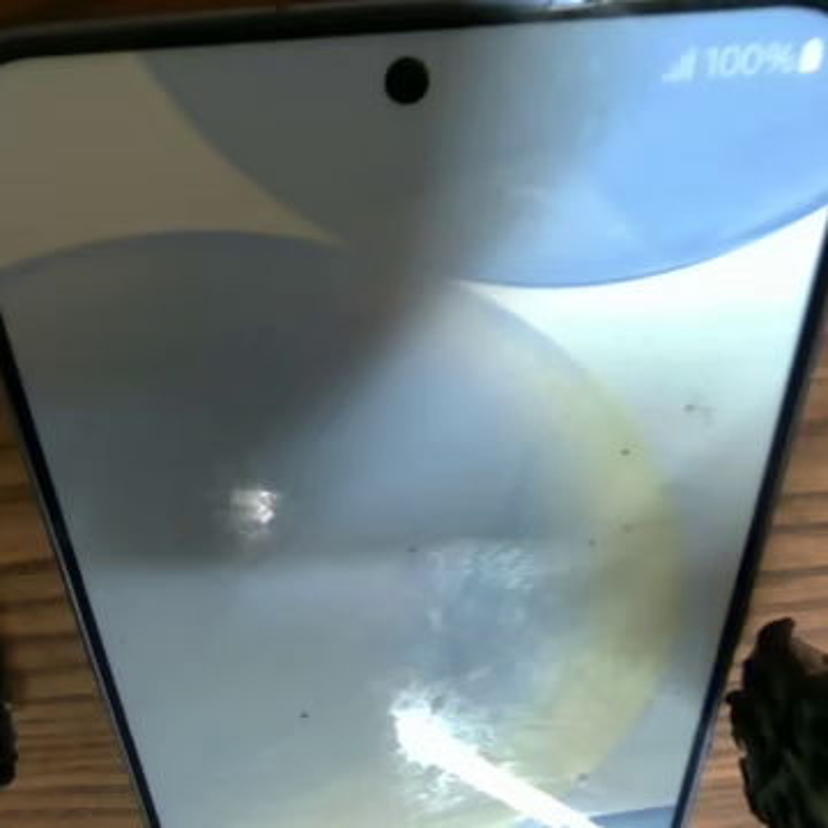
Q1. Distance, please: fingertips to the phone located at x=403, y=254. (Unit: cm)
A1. 5.5cm.

